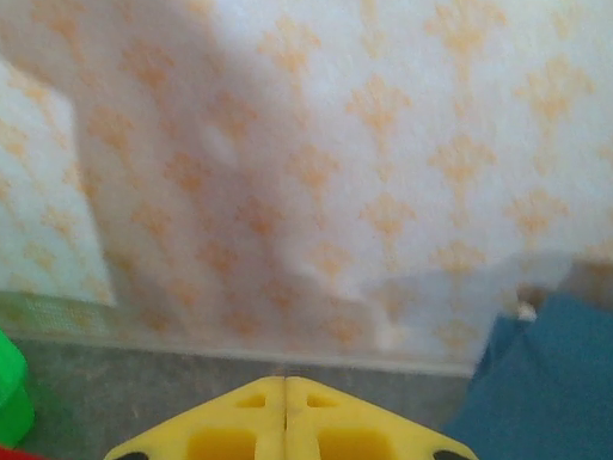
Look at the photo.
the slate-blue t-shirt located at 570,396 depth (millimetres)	383
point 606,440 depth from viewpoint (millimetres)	357
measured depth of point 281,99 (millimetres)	433
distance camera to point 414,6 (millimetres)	361
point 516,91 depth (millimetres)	388
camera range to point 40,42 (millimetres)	442
